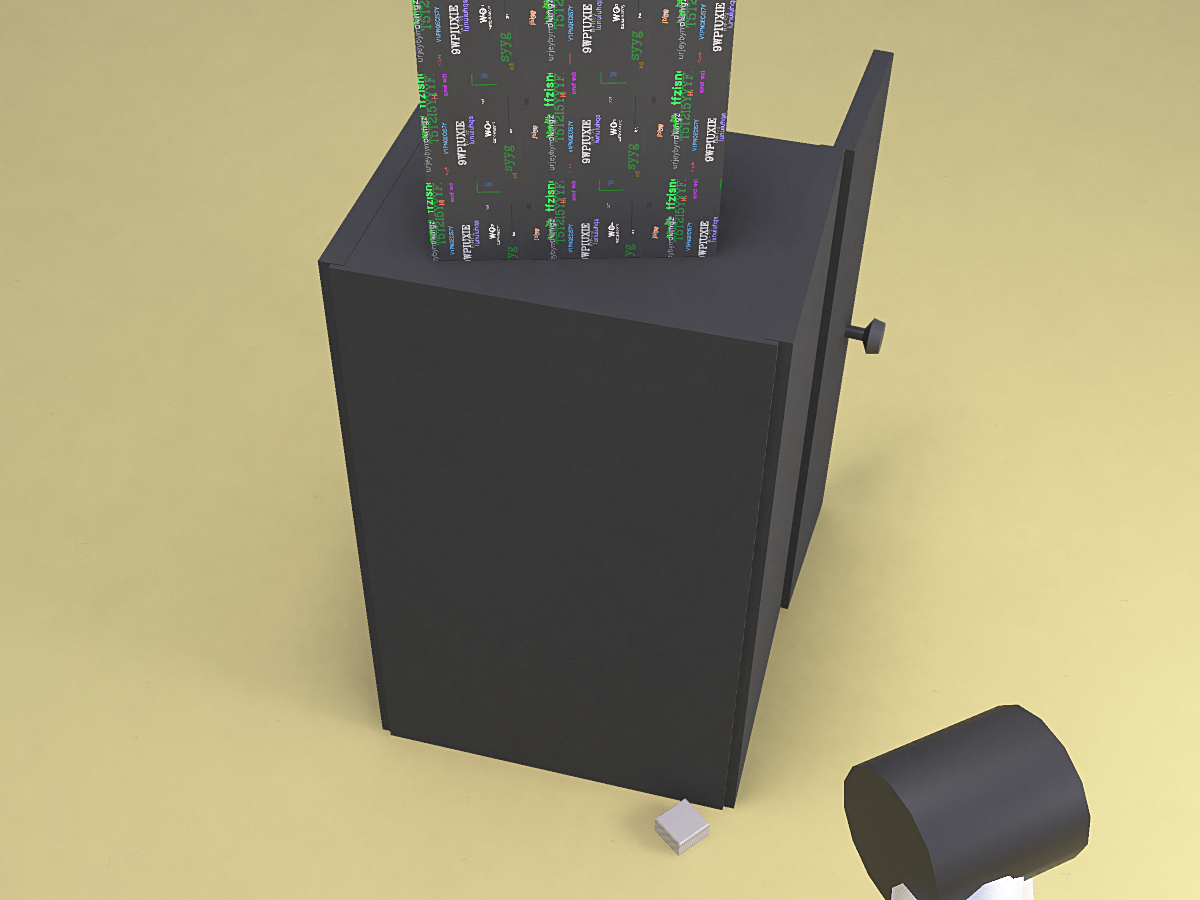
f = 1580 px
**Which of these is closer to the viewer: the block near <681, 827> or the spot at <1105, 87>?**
block near <681, 827>

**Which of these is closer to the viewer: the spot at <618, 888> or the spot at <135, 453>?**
spot at <618, 888>

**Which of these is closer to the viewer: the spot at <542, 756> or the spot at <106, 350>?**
spot at <542, 756>

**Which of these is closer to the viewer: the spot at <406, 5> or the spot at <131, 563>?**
spot at <131, 563>

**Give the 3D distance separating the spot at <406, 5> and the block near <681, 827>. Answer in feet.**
4.1

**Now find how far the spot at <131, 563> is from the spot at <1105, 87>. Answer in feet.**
4.1

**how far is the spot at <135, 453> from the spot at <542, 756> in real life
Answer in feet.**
1.6

